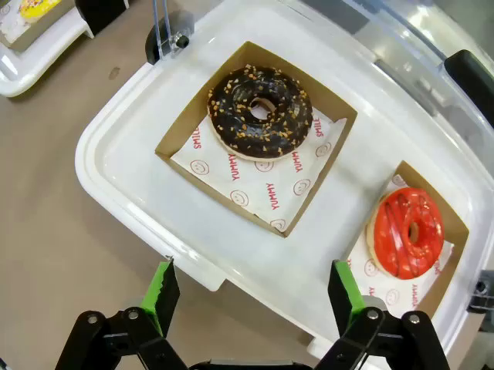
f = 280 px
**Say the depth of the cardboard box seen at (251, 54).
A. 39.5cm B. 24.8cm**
B.

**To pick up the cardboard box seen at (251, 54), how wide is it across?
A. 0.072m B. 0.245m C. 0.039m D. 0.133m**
D.

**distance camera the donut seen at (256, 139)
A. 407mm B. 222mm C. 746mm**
B.

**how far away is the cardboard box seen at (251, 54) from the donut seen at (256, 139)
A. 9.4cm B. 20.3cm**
A.

